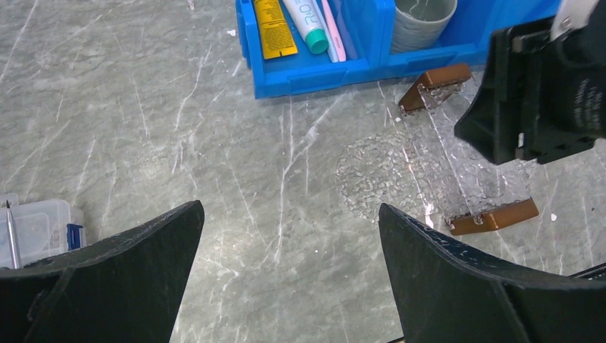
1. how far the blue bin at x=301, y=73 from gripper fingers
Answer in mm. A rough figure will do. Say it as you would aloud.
two hundred sixty millimetres
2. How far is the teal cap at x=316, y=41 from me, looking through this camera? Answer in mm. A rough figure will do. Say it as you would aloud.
four hundred four millimetres
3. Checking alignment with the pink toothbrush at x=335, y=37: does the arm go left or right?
right
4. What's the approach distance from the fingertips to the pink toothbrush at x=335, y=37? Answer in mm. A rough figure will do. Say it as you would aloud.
three hundred thirty-six millimetres
